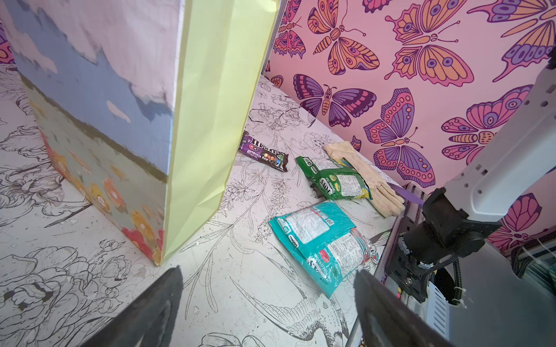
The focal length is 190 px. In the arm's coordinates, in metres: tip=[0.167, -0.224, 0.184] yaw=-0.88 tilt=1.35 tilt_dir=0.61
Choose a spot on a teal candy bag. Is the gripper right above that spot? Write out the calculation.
Teal candy bag: pixel (319, 235)
Where the gripper would land: below the picture
Error right in the picture ~ 0.140 m
Error up in the picture ~ 0.136 m
Picture right, in the arm's axes = (cos(yaw), sin(yaw)) = (cos(-0.88), sin(-0.88)) = (0.637, -0.771)
Picture up, in the arm's axes = (-sin(yaw), cos(yaw)) = (0.771, 0.637)
Move = error right * picture right + error up * picture up = 0.140 * (0.637, -0.771) + 0.136 * (0.771, 0.637) = (0.194, -0.021) m
Goal = tip + move = (0.167, -0.224) + (0.194, -0.021) = (0.361, -0.245) m
Distance to move = sqrt(0.194**2 + (-0.021)**2) = 0.195 m
Lined up (within 0.02 m)? 0.195 >= 0.02, so no
